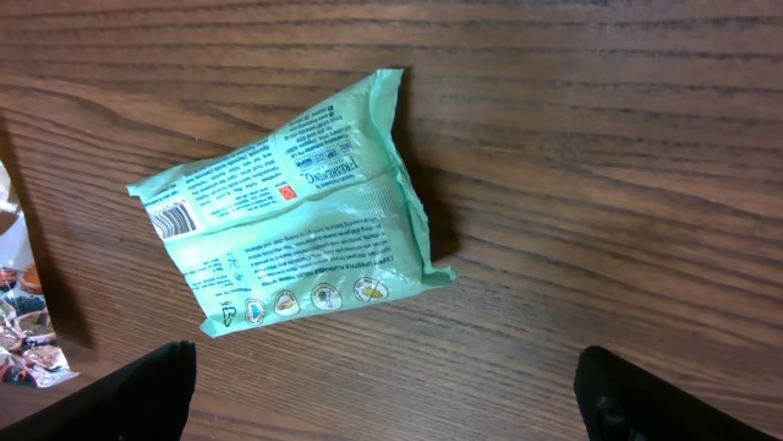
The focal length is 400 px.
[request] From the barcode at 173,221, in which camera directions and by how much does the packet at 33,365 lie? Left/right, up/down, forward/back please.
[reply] 4.3 inches to the left, 3.2 inches down and 2.3 inches forward
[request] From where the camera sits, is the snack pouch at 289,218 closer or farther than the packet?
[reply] Closer
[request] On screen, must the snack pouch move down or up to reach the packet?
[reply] Down
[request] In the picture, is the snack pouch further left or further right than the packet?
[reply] Right
